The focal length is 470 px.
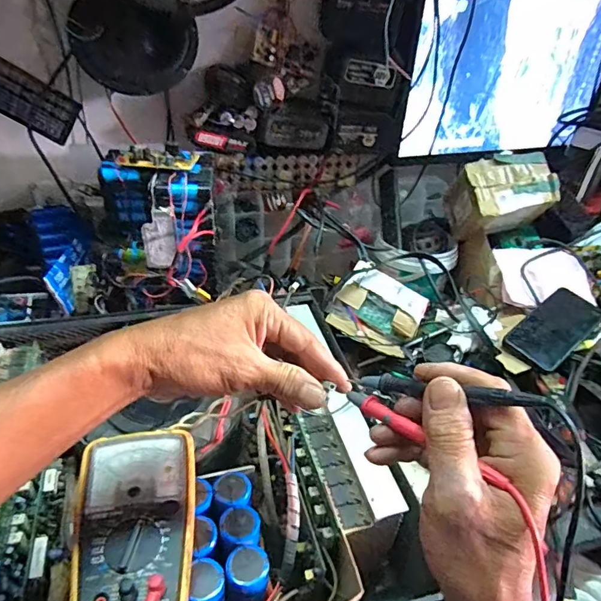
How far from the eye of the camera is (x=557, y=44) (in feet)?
2.722

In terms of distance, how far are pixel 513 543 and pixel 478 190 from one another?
0.603 metres

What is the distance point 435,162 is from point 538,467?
0.745 meters

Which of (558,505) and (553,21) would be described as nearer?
(558,505)

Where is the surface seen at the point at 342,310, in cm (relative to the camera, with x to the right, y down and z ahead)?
(6.7, 1.7, 73.9)

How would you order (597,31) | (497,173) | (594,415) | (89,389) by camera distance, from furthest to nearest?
(597,31) → (497,173) → (594,415) → (89,389)

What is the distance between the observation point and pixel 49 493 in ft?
1.448

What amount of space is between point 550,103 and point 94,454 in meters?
0.943

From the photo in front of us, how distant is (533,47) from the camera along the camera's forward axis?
0.816 meters

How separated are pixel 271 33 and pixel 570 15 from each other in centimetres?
50.8

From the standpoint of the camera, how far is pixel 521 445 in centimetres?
24.9

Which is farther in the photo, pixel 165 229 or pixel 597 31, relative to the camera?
pixel 597 31

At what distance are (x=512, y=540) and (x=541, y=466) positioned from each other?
0.040 meters

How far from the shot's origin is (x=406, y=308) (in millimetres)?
731

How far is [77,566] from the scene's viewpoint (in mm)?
334

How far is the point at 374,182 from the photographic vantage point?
2.806 feet

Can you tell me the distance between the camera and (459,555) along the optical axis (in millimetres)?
235

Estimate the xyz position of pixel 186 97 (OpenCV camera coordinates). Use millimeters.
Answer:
(-180, -320, 767)

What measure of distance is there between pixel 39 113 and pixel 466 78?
26.70 inches

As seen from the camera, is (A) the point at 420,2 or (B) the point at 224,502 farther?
(A) the point at 420,2

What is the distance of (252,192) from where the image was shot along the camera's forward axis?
80.2cm

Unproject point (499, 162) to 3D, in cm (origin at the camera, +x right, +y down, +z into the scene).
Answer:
(31.6, -21.7, 75.9)

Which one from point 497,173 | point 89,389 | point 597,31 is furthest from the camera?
point 597,31
